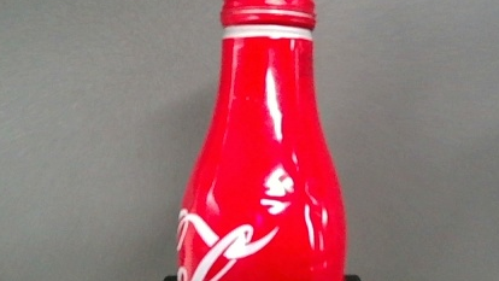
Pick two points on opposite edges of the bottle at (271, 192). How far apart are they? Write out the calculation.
True span ≈ 4.4 cm
Opposite edges: (185, 192), (340, 192)
Span in pixels = 340 − 185 = 155 px
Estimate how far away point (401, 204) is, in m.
0.27
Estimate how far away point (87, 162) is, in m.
0.24
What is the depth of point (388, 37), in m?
0.26
